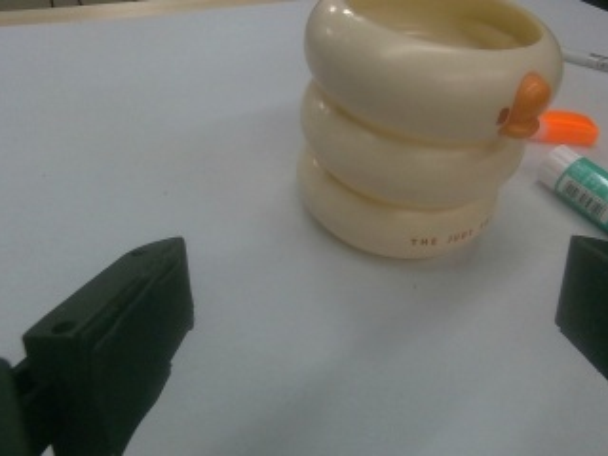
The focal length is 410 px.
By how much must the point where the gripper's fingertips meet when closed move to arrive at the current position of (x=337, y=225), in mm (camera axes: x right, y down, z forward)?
(-3, -9, 74)

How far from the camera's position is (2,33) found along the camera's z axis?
1.082 ft

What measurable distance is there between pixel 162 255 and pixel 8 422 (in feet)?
0.120

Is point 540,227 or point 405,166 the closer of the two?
point 405,166

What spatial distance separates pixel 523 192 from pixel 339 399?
17.0cm

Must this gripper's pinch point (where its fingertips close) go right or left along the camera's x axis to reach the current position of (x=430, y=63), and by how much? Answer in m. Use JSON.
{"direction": "right", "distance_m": 0.022}

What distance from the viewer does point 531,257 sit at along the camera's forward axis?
0.664ft

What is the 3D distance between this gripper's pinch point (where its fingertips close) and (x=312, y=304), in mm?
71

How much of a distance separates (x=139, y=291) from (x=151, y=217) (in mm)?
143

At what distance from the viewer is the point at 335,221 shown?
7.31 inches

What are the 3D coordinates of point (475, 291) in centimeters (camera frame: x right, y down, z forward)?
(8.0, 3.0, 18.6)

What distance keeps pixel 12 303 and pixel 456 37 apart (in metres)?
0.226

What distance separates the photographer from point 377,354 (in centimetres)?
16.3

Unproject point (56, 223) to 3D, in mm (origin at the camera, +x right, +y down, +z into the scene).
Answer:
(-115, -2, 201)

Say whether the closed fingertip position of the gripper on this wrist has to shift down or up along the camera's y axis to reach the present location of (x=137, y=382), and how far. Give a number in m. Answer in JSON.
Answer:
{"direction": "down", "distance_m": 0.018}

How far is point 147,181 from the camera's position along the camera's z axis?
0.224 metres

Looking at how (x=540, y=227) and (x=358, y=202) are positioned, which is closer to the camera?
(x=358, y=202)

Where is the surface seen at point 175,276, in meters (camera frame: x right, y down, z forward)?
(-0.025, 0.010, 0.083)

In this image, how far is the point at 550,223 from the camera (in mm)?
221

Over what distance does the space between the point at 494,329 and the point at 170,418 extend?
133mm

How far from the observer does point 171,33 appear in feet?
1.155

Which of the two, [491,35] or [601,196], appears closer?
[491,35]

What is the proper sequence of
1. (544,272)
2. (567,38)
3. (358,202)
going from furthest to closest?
(567,38) > (544,272) > (358,202)

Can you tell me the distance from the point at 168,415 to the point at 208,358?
0.023 metres

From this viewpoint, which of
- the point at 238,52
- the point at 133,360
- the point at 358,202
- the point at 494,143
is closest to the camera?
the point at 133,360

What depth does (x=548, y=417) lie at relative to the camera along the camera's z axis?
0.485 ft

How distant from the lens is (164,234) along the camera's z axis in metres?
0.200
